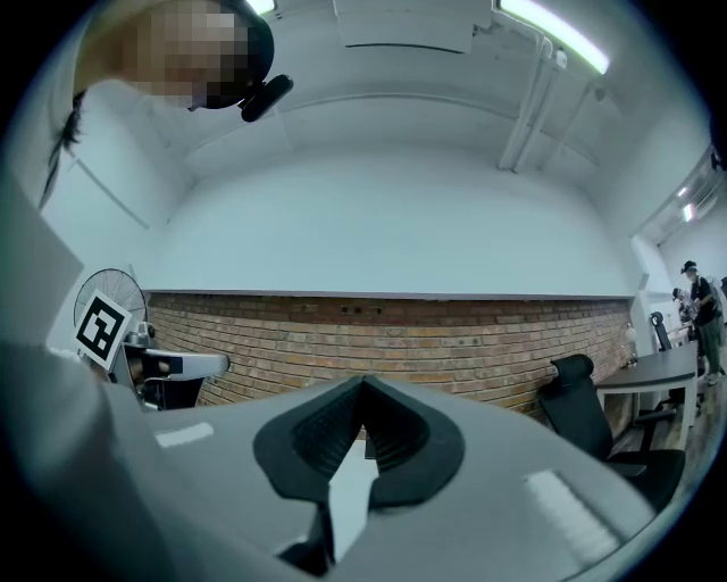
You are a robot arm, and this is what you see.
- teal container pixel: Can't see any teal container
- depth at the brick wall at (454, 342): 0.86 meters
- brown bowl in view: No
